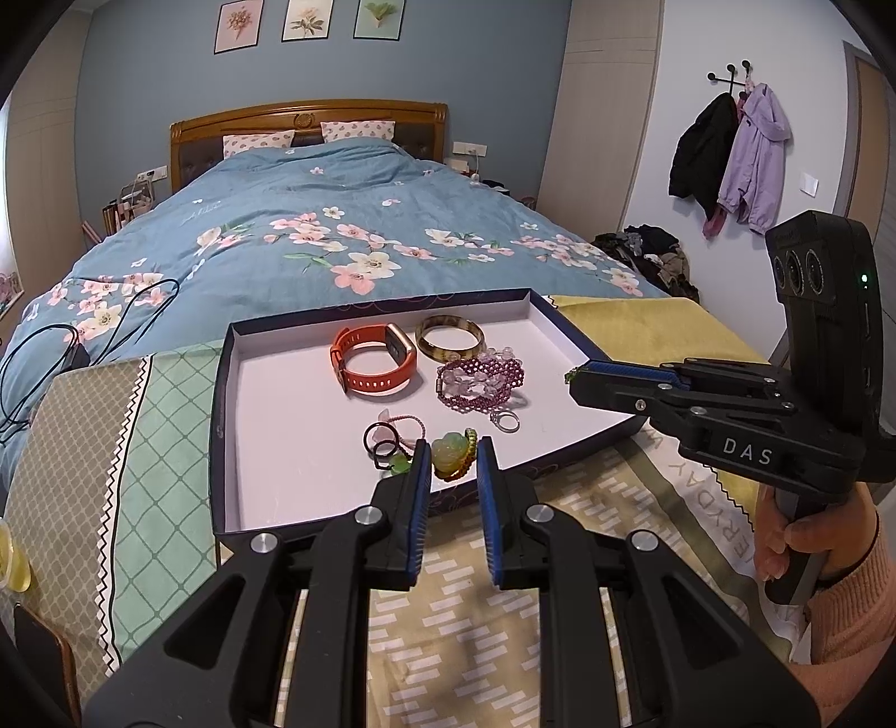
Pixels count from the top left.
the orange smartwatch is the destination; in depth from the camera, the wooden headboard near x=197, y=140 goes closer
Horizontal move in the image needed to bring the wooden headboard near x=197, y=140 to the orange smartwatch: right.
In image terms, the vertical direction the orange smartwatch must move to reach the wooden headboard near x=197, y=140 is up.
